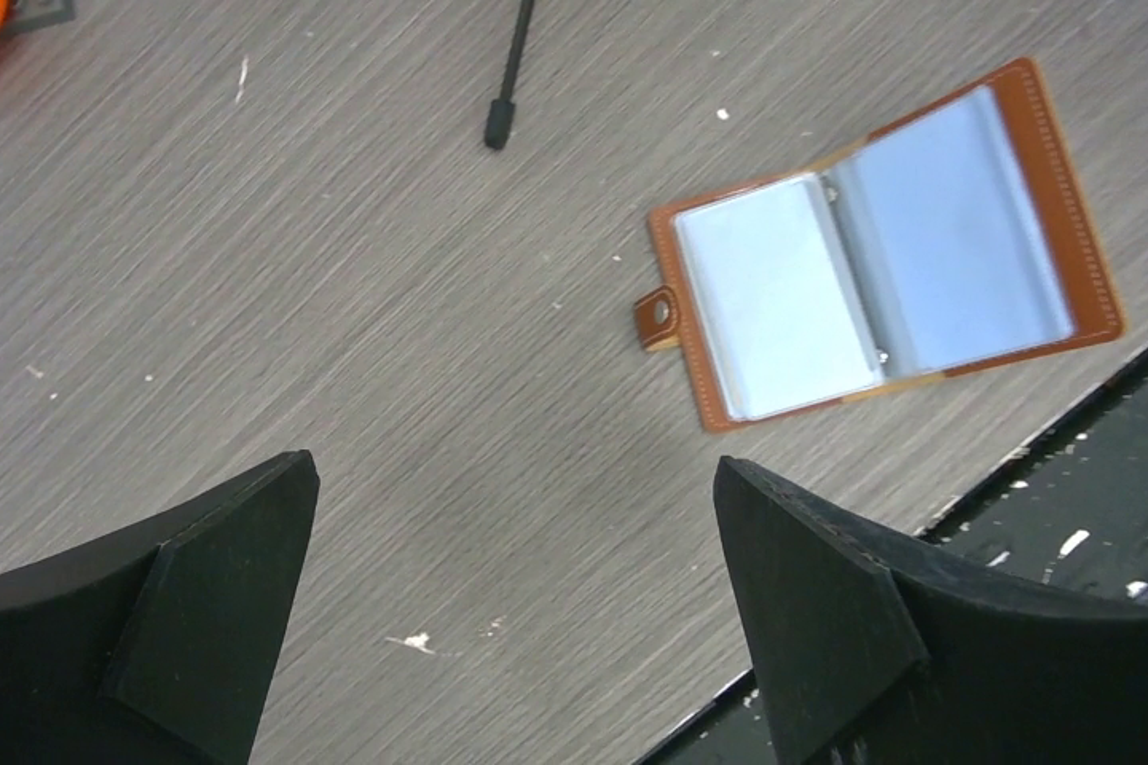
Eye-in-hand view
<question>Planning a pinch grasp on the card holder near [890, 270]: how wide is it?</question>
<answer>10 cm</answer>
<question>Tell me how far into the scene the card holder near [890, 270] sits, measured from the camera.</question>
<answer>28 cm</answer>
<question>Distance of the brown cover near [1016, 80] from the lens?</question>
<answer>24 cm</answer>
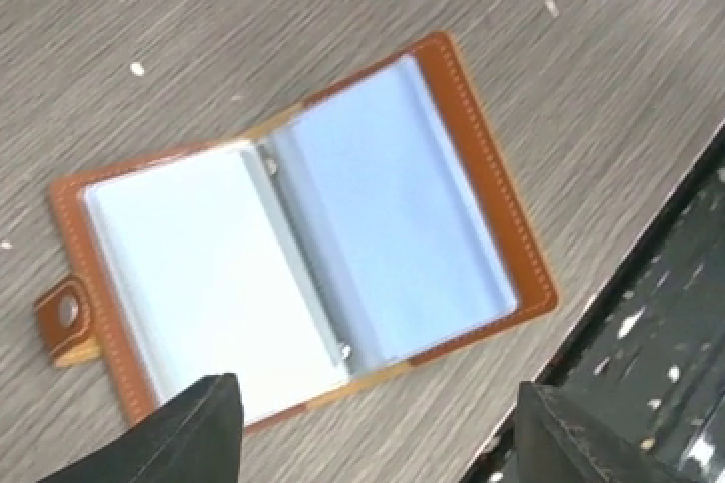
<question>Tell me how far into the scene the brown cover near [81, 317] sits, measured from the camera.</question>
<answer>28 cm</answer>
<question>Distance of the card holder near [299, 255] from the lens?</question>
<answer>31 cm</answer>
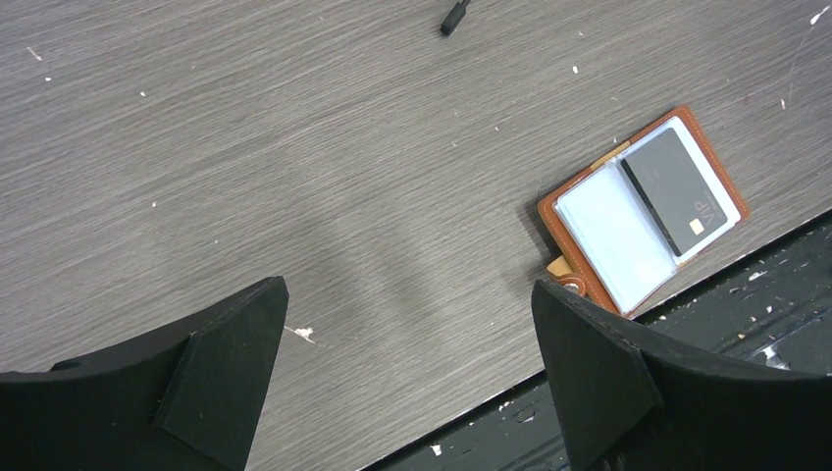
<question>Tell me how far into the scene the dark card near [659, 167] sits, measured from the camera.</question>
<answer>31 cm</answer>
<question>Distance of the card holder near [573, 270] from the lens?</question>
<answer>29 cm</answer>
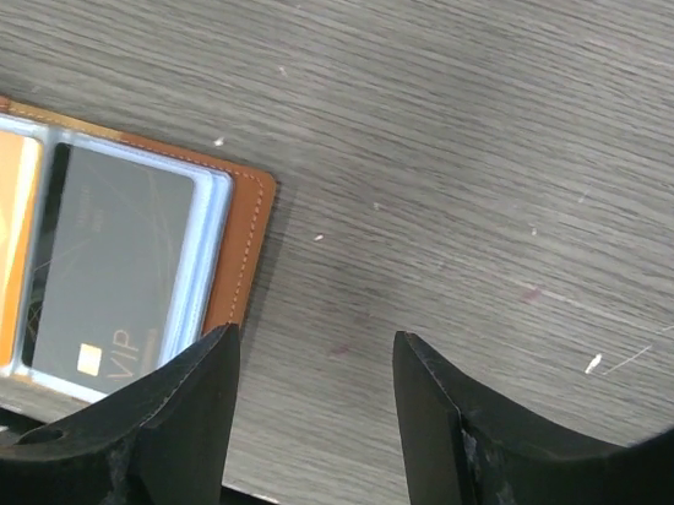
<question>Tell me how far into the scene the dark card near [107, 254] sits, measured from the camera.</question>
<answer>19 cm</answer>
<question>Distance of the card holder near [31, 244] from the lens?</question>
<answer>19 cm</answer>
